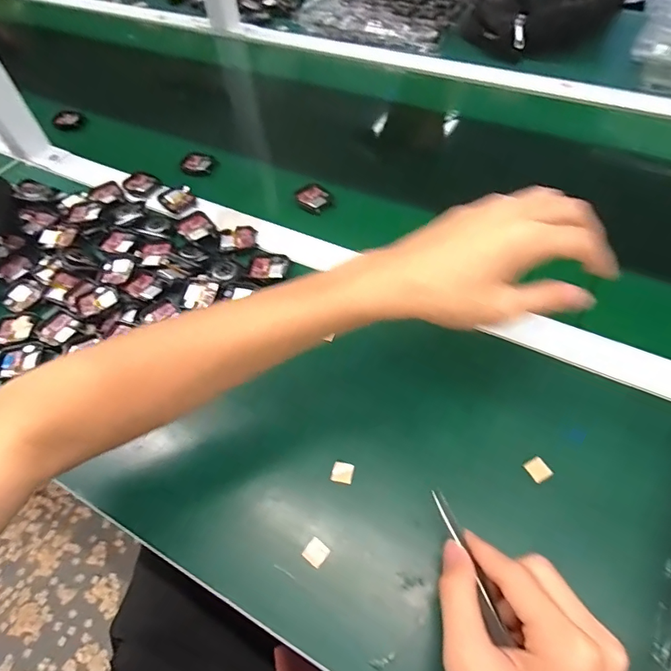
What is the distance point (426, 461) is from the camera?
0.418 metres

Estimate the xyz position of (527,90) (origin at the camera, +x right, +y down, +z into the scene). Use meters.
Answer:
(0.302, -0.382, 0.744)

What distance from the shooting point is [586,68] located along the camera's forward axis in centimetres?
75.9

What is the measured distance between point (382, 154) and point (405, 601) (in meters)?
1.312

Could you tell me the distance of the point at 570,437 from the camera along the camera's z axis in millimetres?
365

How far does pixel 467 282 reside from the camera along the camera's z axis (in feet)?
0.966

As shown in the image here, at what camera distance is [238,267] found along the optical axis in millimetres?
501

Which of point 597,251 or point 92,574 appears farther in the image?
point 92,574

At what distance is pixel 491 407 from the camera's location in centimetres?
40.3

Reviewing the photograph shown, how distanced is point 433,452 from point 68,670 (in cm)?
100.2

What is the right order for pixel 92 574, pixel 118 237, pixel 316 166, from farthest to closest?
pixel 316 166
pixel 92 574
pixel 118 237

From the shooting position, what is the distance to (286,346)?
12.16 inches

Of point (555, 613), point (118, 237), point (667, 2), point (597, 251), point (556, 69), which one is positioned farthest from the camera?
point (556, 69)

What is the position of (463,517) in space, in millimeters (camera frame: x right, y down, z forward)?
(113, 160, 391)

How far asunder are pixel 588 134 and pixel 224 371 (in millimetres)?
787

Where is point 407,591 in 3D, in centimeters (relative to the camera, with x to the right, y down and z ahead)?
(5.0, 17.7, 30.6)

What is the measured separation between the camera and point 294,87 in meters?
1.222

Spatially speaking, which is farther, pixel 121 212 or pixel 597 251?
pixel 121 212

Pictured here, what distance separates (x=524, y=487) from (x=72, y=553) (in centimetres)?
112.1

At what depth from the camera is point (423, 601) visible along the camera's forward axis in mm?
300

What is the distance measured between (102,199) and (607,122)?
761mm

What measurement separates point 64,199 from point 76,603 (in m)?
0.907

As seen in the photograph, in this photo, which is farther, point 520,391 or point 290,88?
point 290,88
